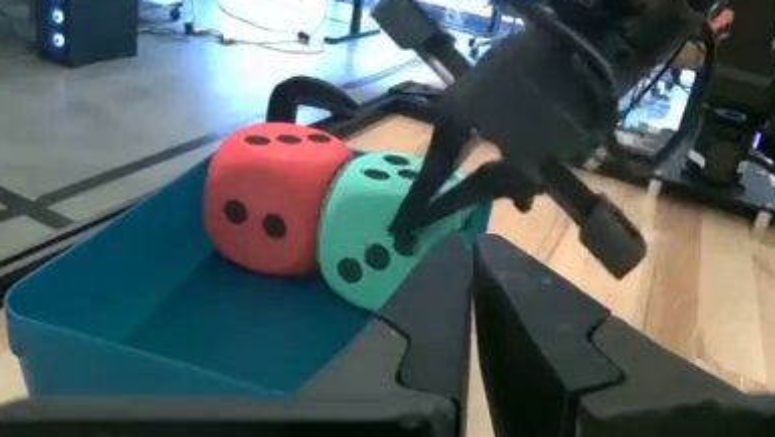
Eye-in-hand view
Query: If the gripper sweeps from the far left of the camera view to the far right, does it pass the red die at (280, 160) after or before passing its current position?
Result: before
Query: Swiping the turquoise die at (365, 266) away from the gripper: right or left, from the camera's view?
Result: left
